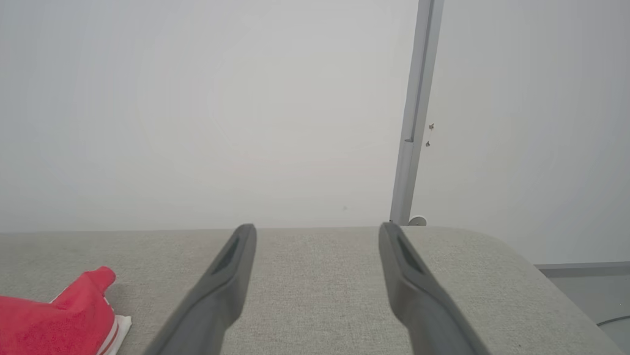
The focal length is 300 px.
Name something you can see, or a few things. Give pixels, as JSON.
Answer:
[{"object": "cable", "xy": [629, 317]}]

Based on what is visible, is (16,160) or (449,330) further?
(16,160)

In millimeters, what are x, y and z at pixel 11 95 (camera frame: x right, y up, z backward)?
(-528, 142, -494)

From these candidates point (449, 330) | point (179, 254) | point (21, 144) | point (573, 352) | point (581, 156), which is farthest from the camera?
point (581, 156)

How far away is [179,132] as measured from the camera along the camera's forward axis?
0.550 m

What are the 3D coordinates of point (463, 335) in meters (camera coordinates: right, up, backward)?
(0.032, -0.034, -0.065)

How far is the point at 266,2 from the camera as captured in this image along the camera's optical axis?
0.484m

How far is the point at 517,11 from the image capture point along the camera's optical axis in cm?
53.8

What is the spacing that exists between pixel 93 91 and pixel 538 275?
0.750 m

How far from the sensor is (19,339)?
0.624 ft

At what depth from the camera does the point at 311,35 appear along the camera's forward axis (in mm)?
510

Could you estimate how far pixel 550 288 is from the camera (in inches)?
14.99

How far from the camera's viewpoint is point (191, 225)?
623 mm

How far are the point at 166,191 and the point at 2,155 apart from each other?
0.997 feet

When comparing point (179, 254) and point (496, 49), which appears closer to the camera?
point (179, 254)

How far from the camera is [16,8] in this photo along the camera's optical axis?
1.466 ft

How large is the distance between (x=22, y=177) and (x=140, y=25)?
14.84 inches

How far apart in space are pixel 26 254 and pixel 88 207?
0.206 metres
